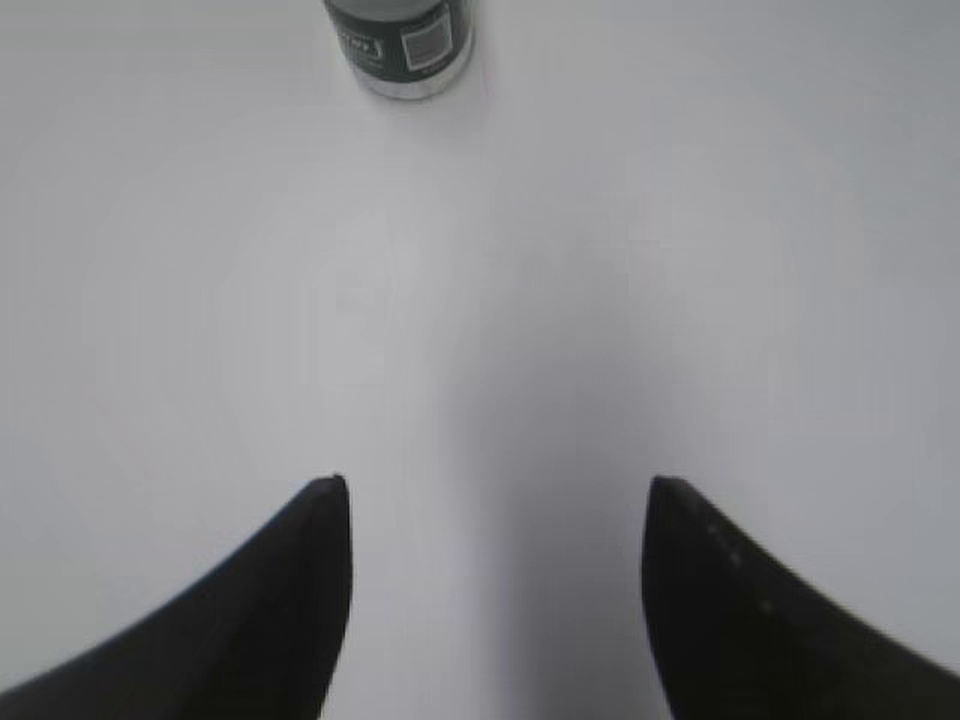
Along the gripper's own up/down axis, how far is the bottle from the gripper's pointing line? Up 7.7 cm
Relative to where the hand is now, is the bottle left or right? Left
Along the direction of approach, how far does the bottle lie ahead of the tips? ~21.8 cm
